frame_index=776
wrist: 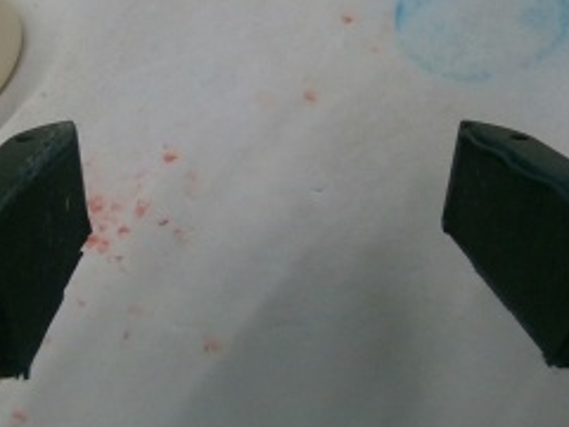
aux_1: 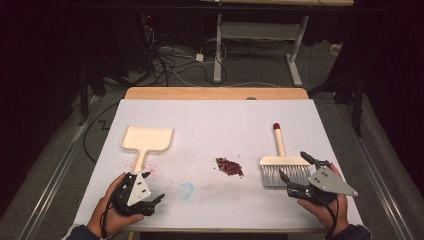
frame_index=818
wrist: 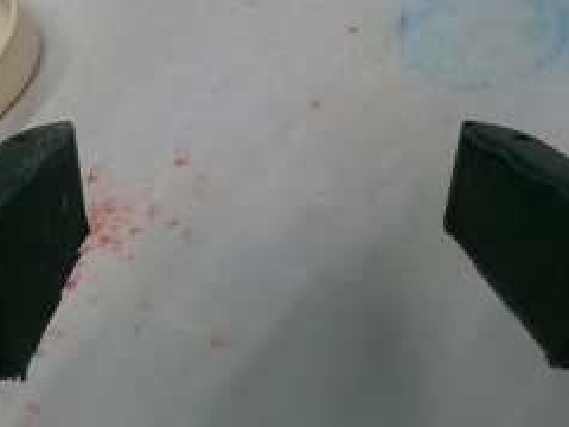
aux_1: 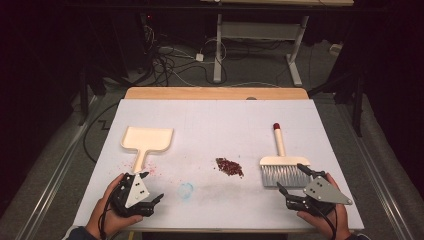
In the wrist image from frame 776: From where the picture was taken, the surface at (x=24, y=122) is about 0.173 m away.
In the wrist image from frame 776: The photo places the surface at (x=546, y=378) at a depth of 0.112 m.
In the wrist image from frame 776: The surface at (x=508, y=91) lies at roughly 0.136 m from the camera.
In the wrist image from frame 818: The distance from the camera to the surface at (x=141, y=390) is 0.134 m.
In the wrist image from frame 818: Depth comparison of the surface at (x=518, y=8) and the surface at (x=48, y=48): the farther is the surface at (x=48, y=48).
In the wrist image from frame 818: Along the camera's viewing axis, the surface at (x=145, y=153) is 0.164 m out.
